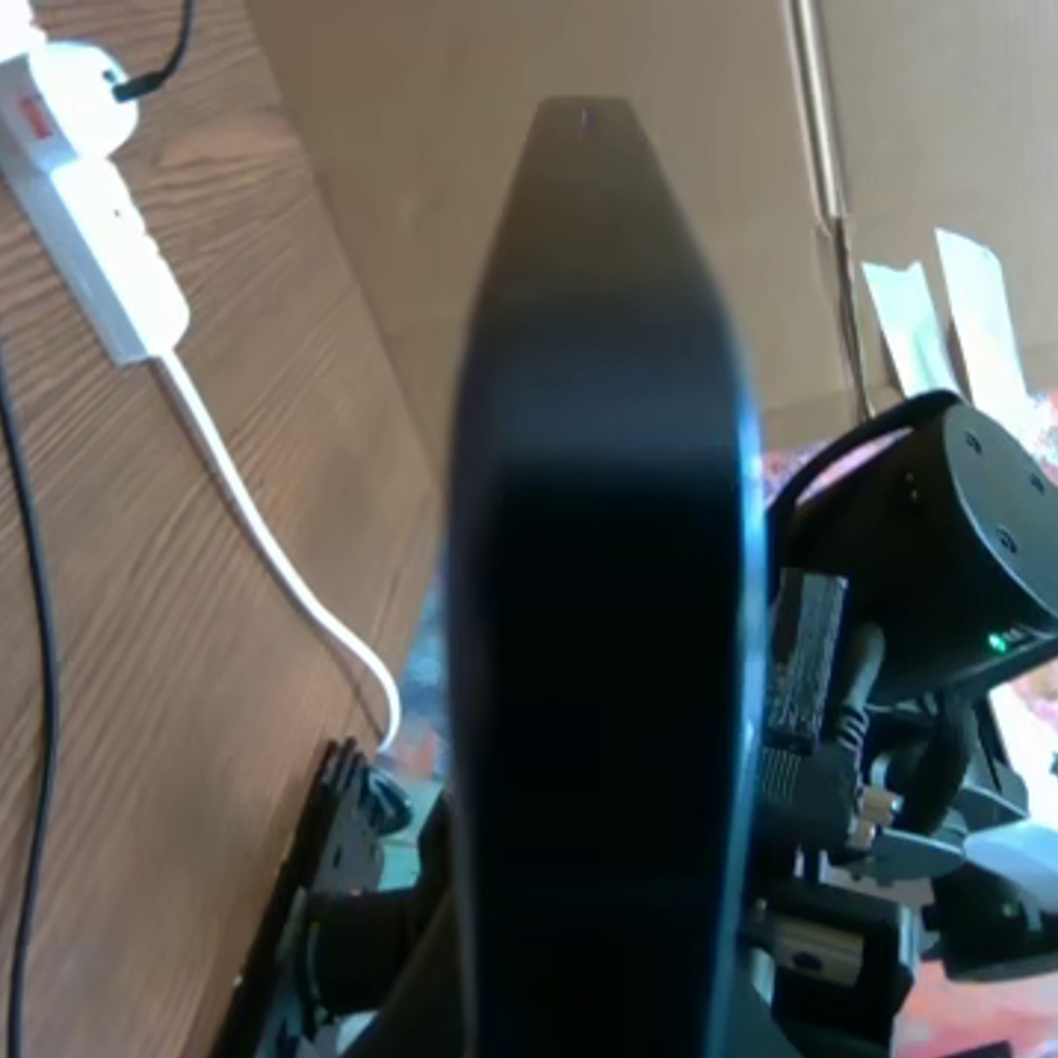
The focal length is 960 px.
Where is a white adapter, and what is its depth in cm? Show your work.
Pixel: (28, 84)
Opposite edges: (12, 191), (136, 118)
Apparent size = √((136 - 12)² + (191 - 118)²) = 144 px
True size ≈ 6.9 cm
Depth = focal length × true size / apparent size = 960 × 6.9 / 144 = 46.0 cm
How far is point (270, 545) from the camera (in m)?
0.621
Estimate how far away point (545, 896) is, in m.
0.054
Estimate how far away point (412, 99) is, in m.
0.802
